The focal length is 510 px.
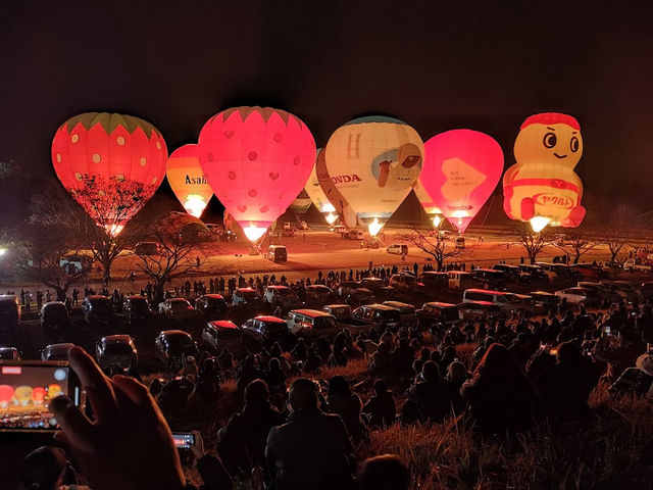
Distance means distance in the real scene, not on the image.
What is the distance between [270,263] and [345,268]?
228 inches

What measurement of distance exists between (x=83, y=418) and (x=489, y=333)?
12.1 metres

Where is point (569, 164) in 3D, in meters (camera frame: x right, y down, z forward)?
(18.30, -6.02, 38.62)

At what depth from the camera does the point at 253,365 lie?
7.93m

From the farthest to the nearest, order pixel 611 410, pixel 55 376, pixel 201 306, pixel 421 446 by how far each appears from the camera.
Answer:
1. pixel 201 306
2. pixel 611 410
3. pixel 421 446
4. pixel 55 376

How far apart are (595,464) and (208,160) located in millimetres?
24512

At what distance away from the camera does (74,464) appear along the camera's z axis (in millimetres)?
4277

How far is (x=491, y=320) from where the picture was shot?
1822cm

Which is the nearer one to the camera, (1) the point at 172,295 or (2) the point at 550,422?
(2) the point at 550,422

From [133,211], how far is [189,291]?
5941 mm

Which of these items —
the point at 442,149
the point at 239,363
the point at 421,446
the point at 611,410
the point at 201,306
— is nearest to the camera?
the point at 421,446

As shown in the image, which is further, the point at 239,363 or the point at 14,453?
the point at 239,363

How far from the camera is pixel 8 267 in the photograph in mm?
31156

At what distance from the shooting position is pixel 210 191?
139 feet

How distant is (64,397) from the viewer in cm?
225

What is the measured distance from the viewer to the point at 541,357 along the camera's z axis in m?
7.30

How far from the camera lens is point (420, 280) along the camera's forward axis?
27.0 metres

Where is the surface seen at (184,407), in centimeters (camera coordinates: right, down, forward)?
(-220, 252, 795)

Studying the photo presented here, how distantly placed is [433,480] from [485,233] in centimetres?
7697

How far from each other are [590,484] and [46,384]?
3870 mm

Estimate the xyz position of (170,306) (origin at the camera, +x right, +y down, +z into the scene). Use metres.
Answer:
(-5.80, 2.30, 19.16)

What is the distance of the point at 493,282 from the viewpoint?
1086 inches

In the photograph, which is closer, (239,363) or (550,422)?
(550,422)
